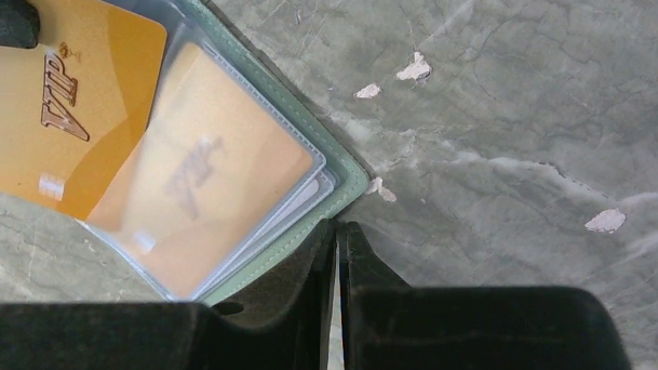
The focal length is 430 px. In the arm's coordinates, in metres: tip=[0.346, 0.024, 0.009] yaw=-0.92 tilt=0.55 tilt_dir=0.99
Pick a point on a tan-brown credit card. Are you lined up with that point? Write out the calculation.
Tan-brown credit card: at (78, 92)
Spot straight below the gripper: (346, 222)
Error right in the picture ≈ -0.080 m
Error up in the picture ≈ 0.047 m
Picture right, in the arm's axes = (cos(yaw), sin(yaw)) = (cos(-0.92), sin(-0.92)) = (0.606, -0.796)
Picture up, in the arm's axes = (-sin(yaw), cos(yaw)) = (0.796, 0.606)
Move = error right * picture right + error up * picture up = -0.080 * (0.606, -0.796) + 0.047 * (0.796, 0.606) = (-0.011, 0.092) m
Target = tip + move = (0.346, 0.024) + (-0.011, 0.092) = (0.335, 0.116) m
Distance to move = sqrt((-0.011)^2 + 0.092^2) = 0.093 m
Lined up (within 0.02 m)? 0.093 >= 0.02, so no
